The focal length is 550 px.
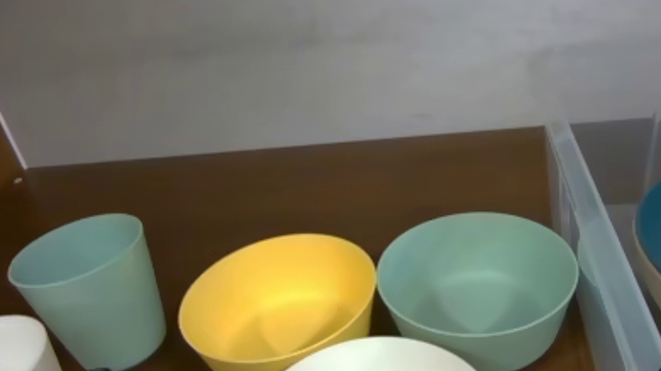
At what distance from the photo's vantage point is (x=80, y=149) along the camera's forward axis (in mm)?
728

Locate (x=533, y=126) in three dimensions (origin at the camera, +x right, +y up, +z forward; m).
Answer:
(0.226, 0.066, 0.594)

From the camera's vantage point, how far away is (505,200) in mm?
466

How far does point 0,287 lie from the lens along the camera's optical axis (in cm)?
50.0

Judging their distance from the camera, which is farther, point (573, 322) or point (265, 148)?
point (265, 148)

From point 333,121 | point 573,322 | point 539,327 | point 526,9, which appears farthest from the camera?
point 333,121

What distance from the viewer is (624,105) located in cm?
56.1

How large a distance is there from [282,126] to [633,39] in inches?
15.38

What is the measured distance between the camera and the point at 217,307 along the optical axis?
1.194 feet

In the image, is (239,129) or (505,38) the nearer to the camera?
(505,38)

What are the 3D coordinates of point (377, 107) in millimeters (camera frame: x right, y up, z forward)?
(54, 87, 621)

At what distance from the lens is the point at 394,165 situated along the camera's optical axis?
0.57 metres

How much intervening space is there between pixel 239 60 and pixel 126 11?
0.432ft

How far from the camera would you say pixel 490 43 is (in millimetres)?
562

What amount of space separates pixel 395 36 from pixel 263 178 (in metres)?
0.20

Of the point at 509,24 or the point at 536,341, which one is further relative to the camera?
the point at 509,24

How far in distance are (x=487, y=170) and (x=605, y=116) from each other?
0.548 feet

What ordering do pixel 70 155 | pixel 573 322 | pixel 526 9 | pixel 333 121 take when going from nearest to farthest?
pixel 573 322 → pixel 526 9 → pixel 333 121 → pixel 70 155

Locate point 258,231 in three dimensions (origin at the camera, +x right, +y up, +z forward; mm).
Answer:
(-63, -41, 500)

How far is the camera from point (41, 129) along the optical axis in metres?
0.73

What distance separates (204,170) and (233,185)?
0.06 metres

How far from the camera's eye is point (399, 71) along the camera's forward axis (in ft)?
1.96

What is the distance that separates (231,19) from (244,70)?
5.6 centimetres
